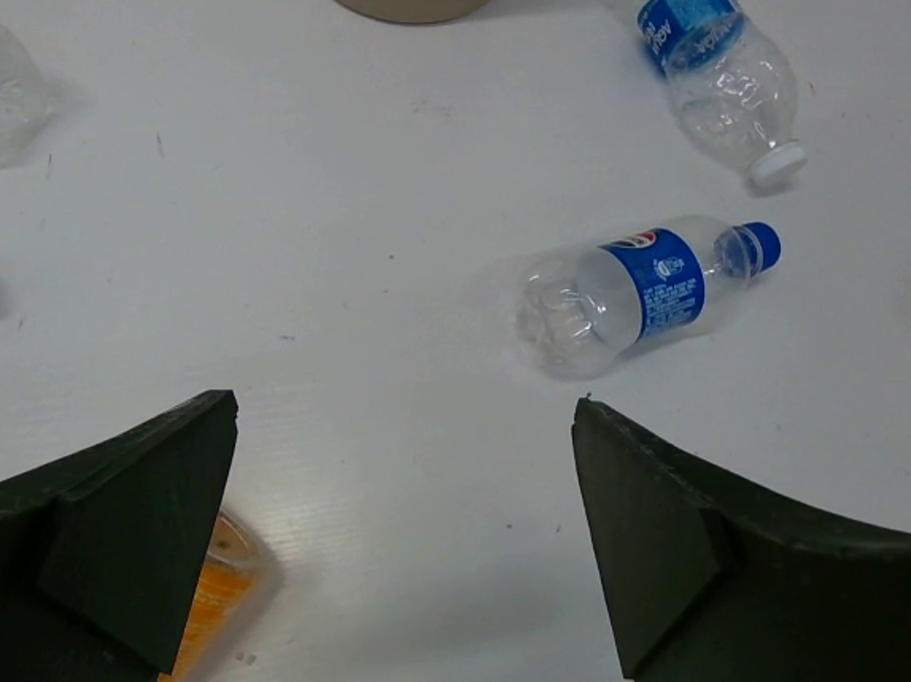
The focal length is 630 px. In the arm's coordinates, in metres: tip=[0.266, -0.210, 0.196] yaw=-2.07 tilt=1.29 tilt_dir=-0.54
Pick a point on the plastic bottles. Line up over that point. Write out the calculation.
Plastic bottles: at (617, 290)
Where the gripper would land: (368, 514)
Offset right in the image ≈ 0.121 m
Offset up in the image ≈ 0.107 m
Image right, in the arm's axes = (cos(yaw), sin(yaw)) = (cos(-2.07), sin(-2.07)) = (-0.479, -0.878)
Image up, in the arm's axes = (-sin(yaw), cos(yaw)) = (0.878, -0.479)
Move = offset right × image right + offset up × image up = 0.121 × (-0.479, -0.878) + 0.107 × (0.878, -0.479) = (0.036, -0.157) m
New position = tip + move = (0.266, -0.210) + (0.036, -0.157) = (0.302, -0.367) m
Distance to move = √(0.036² + (-0.157)²) = 0.161 m
Already lined up (within 0.02 m)? 0.161 ≥ 0.02, so no
